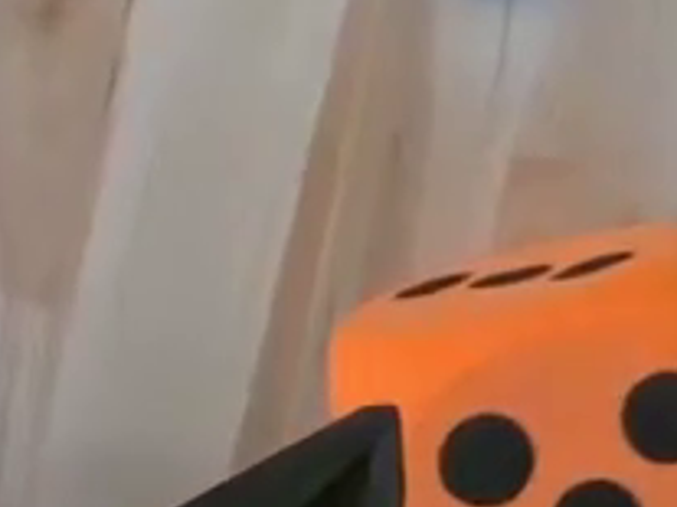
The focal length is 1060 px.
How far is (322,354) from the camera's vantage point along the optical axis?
0.264 m

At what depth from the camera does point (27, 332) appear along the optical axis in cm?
27.0

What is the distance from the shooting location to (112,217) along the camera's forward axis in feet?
0.867

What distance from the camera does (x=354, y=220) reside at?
0.259m

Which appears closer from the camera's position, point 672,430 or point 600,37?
point 672,430

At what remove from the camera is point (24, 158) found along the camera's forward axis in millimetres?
264

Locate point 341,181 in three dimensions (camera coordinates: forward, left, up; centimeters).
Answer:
(25.8, -0.2, 1.7)

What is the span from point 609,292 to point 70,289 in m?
0.137

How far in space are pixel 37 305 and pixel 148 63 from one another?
62 mm

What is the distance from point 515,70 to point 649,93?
0.033 metres

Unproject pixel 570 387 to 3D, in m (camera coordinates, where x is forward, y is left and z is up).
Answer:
(0.178, -0.040, -0.023)

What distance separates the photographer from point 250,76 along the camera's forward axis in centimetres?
25.7

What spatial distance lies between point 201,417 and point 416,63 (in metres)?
0.099

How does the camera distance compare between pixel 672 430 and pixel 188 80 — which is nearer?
pixel 672 430

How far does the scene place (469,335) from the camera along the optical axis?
7.26 inches

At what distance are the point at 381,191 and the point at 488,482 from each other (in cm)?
9.5

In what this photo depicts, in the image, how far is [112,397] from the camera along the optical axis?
270 millimetres

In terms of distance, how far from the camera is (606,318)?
0.180 metres

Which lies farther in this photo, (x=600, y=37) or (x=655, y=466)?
(x=600, y=37)

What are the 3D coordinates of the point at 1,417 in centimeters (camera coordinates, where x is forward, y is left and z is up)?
(27.3, 7.6, -3.8)
